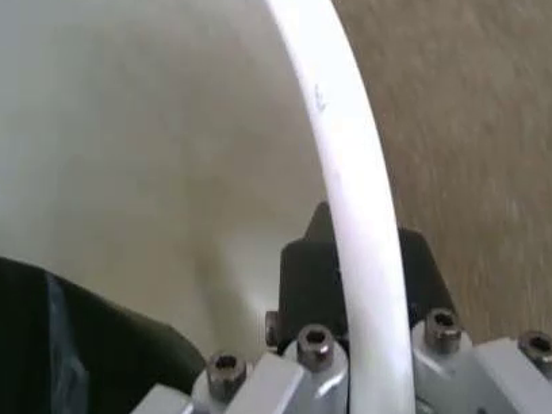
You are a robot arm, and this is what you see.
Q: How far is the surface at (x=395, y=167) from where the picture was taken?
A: 37.0 centimetres
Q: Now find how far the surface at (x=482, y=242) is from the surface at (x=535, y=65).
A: 12.1 centimetres
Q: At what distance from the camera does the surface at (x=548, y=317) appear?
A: 30.7 centimetres
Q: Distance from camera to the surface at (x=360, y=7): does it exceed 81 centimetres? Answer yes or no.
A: no
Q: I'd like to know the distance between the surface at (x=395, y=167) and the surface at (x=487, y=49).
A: 10.8 centimetres
